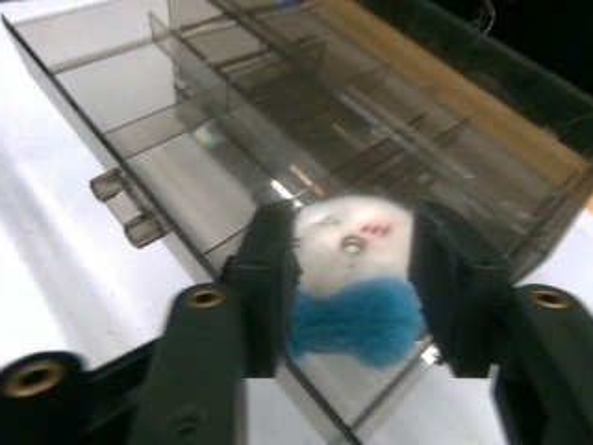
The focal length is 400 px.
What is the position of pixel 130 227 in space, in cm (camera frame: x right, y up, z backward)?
(-5.7, -0.2, -14.4)

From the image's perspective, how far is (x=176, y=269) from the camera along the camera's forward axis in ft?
0.747

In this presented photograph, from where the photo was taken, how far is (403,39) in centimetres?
27.6

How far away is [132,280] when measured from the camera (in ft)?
0.722

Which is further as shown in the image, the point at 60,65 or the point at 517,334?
the point at 60,65

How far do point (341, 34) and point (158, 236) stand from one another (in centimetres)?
22.0

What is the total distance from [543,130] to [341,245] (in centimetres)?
19.3

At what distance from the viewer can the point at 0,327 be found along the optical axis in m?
0.197

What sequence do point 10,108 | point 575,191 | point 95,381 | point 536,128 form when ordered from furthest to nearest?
1. point 10,108
2. point 536,128
3. point 575,191
4. point 95,381

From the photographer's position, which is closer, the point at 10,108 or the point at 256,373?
the point at 256,373

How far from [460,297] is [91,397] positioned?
0.065 m

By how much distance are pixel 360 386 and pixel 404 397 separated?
2.3cm

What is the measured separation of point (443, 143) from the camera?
263 mm

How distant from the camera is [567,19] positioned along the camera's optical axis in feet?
4.283

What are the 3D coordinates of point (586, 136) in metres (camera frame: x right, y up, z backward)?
(0.161, 0.048, -0.212)

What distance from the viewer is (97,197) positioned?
6.07 inches

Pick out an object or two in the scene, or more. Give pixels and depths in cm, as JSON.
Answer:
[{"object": "blue bow", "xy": [360, 321], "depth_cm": 9.8}]

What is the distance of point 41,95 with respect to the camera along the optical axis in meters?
0.293
